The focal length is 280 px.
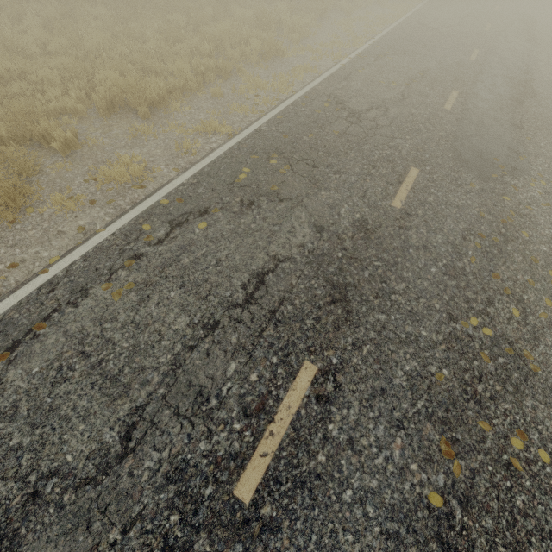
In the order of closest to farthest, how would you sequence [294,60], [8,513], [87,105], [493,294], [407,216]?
[8,513]
[493,294]
[407,216]
[87,105]
[294,60]

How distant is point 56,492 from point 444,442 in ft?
12.8

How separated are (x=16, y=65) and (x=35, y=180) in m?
4.02

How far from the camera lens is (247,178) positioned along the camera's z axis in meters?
5.25

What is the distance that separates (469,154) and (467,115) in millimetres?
2143

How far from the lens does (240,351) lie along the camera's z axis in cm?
337

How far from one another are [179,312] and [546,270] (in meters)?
6.12

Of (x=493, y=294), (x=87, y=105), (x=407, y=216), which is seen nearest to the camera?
(x=493, y=294)

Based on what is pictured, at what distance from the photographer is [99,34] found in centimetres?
776

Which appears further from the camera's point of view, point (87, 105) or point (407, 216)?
point (87, 105)

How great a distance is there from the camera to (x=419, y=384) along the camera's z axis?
340 cm

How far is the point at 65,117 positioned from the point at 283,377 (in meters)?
7.01

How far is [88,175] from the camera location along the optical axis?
500cm

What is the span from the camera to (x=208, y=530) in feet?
8.03

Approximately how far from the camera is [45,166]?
514 cm

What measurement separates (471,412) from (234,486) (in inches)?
112

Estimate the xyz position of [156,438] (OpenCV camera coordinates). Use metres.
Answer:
(-1.21, 1.64, 2.79)

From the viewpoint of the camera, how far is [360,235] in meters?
4.68

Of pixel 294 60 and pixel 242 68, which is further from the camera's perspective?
pixel 294 60

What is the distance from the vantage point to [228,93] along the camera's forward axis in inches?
294

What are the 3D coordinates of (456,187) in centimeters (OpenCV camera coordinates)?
(377, -185, 576)

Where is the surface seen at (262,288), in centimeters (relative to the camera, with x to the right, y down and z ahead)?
(-19, 18, 390)
